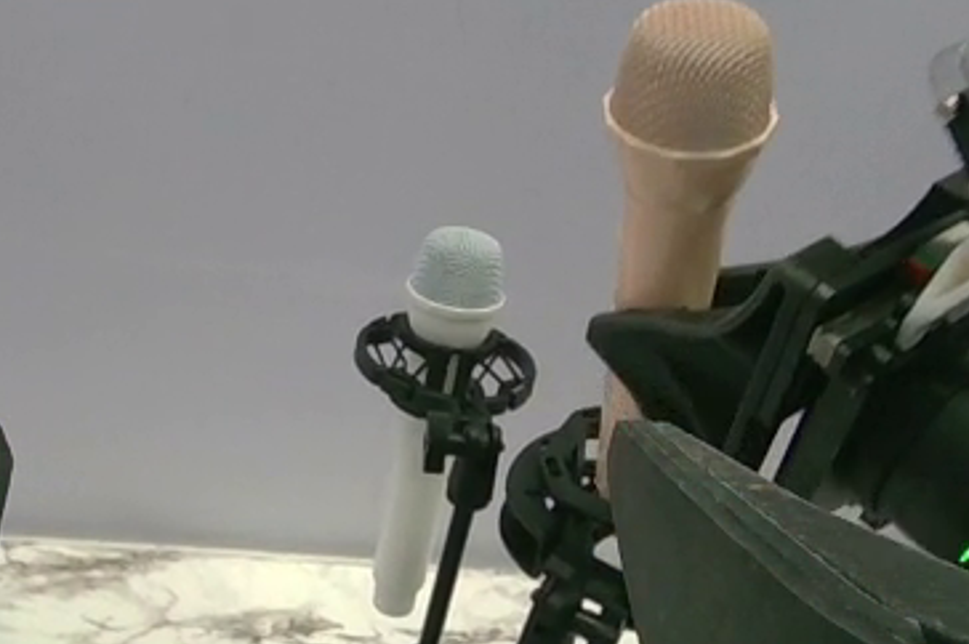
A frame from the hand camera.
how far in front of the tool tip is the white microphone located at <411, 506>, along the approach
Roughly 20cm.
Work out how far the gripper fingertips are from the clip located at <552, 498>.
Close to 30cm.
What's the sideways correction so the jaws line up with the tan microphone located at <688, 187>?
Close to 10cm to the right.
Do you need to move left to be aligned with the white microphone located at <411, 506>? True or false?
False.
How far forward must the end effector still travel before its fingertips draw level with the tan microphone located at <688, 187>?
Close to 14cm.
